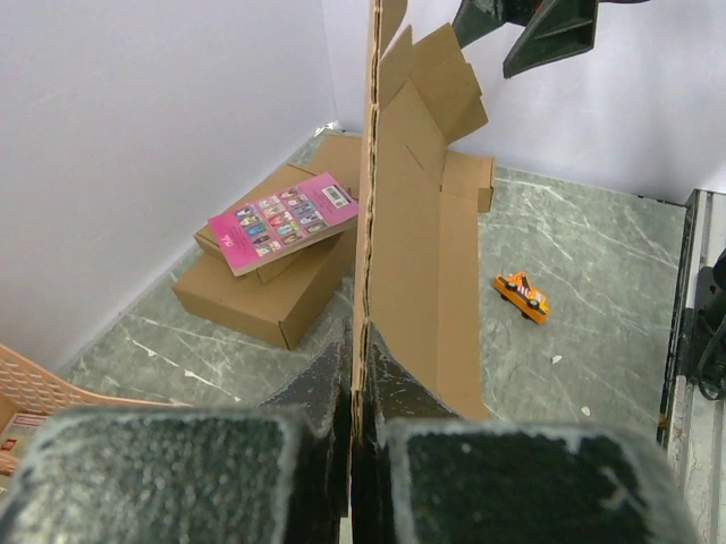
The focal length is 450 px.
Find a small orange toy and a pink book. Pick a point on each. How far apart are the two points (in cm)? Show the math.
Small orange toy: pixel (515, 288), depth ≈ 61.0 cm
Pink book: pixel (286, 221), depth ≈ 62.5 cm
Difference across the image ≈ 33.1 cm
Depth difference = 62.5 - 61.0 = 1.5 cm
Straight-line distance = √(difference across the image² + depth difference²) = √(33.1² + 1.5²) = 33.1 cm
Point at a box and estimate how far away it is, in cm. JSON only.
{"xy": [276, 312], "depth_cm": 56.9}
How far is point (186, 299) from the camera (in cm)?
62.7
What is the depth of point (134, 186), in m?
0.649
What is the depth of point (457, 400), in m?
0.496
